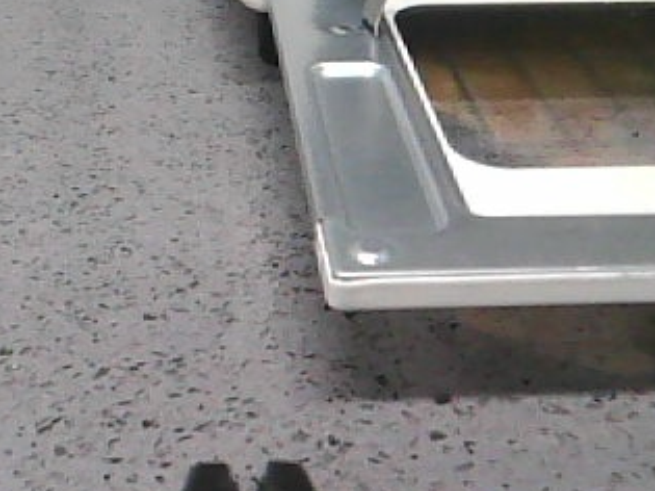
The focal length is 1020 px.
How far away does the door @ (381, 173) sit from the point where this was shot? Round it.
20 cm

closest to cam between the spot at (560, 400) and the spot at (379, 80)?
the spot at (560, 400)

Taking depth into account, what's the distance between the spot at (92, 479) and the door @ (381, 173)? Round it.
8 cm

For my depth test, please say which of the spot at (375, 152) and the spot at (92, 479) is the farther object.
the spot at (375, 152)

